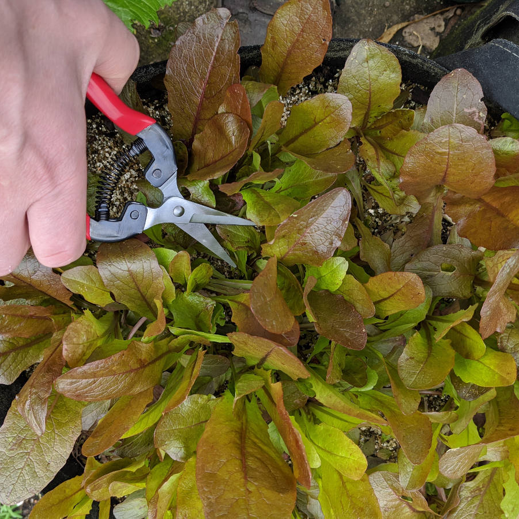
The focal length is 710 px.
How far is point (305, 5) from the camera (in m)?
0.32
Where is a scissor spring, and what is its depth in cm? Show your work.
Pixel: (114, 179)
Endpoints: (94, 217), (138, 138)
Span in pixels = √((138 − 94)² + (217 − 138)²) = 90 px
True span ≈ 4.5 cm
Depth = focal length × true span / span in pixels = 710 × 4.5 / 90 = 35.5 cm
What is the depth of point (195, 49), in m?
0.32
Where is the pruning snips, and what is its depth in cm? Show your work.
Pixel: (154, 176)
Endpoints: (89, 82), (233, 266)
Span in pixels = √((233 − 89)² + (266 − 82)²) = 234 px
True span ≈ 10.7 cm
Depth = focal length × true span / span in pixels = 710 × 10.7 / 234 = 32.5 cm
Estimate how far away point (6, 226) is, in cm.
28.3
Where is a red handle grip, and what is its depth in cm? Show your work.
Pixel: (115, 106)
Endpoints: (88, 83), (145, 128)
Span in pixels = √((145 − 88)² + (128 − 83)²) = 73 px
True span ≈ 3.2 cm
Depth = focal length × true span / span in pixels = 710 × 3.2 / 73 = 31.1 cm
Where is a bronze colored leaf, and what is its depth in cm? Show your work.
Pixel: (202, 72)
Endpoints: (180, 138), (221, 8)
Span in pixels = √((221 − 180)² + (138 − 8)²) = 136 px
True span ≈ 6.2 cm
Depth = focal length × true span / span in pixels = 710 × 6.2 / 136 = 32.4 cm
